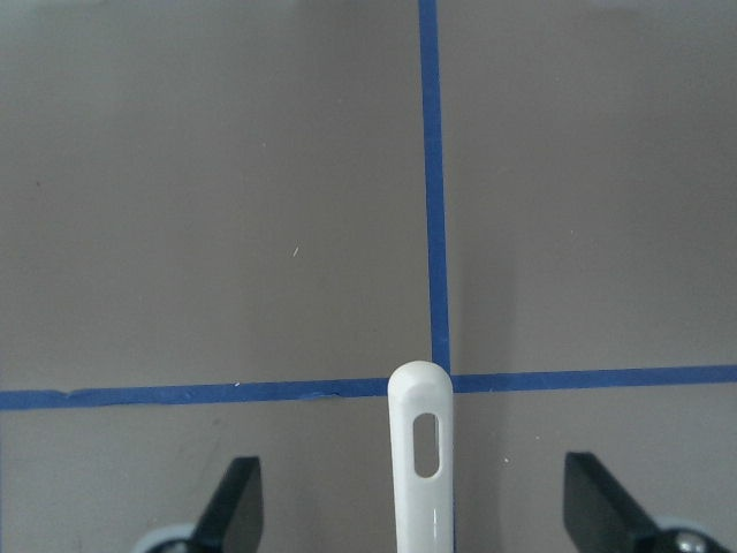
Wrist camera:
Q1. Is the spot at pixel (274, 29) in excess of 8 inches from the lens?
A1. Yes

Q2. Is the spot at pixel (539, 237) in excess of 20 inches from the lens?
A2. No

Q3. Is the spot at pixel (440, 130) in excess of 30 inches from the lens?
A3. No

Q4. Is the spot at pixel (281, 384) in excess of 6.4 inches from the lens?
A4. Yes

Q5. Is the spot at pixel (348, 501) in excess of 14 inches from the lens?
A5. No

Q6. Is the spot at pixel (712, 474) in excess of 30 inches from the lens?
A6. No

